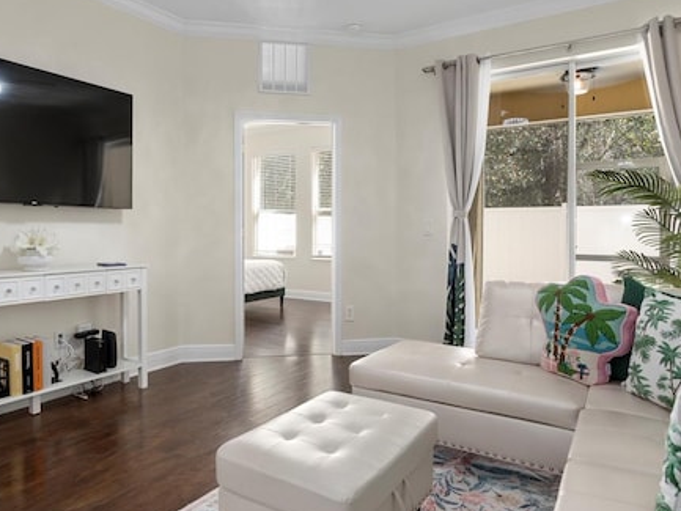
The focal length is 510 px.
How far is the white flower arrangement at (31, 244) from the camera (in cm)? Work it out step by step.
Edges: (11, 245), (57, 248)
True size ≈ 29.3 cm
Size in the image = √((57 - 11)² + (248 - 245)²) = 46 px
Distance = focal length · true size / size in the image = 510 · 29.3 / 46 = 324.8 cm
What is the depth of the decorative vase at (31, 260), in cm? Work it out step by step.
Edges: (16, 260), (51, 260)
True size ≈ 22.2 cm
Size in the image = 51 - 16 = 35 px
Distance = focal length · true size / size in the image = 510 · 22.2 / 35 = 323.5 cm
